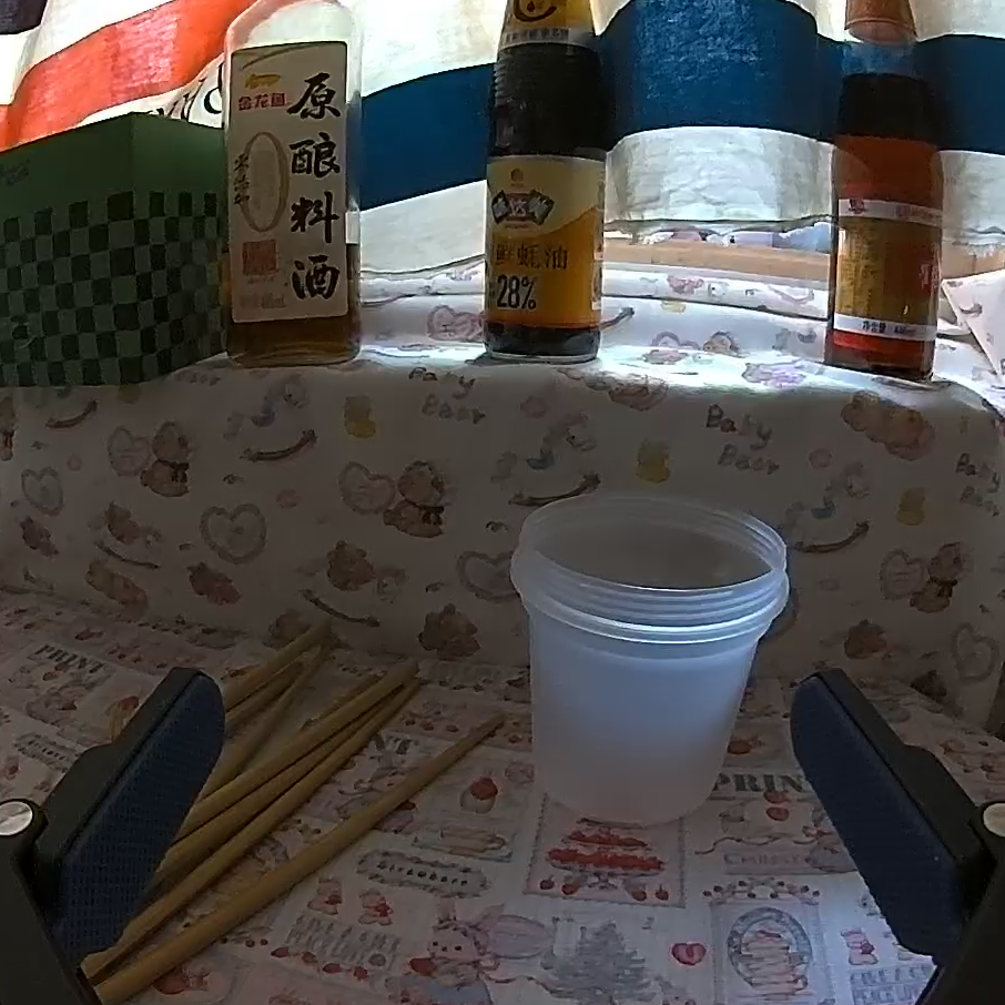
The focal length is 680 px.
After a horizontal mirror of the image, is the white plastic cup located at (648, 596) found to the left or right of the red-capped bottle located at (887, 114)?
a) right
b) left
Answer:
a) right
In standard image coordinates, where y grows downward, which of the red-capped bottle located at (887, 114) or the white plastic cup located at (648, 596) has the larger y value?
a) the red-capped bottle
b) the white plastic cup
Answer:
b) the white plastic cup
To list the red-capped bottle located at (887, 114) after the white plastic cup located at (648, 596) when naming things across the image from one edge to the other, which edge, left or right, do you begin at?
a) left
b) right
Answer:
a) left
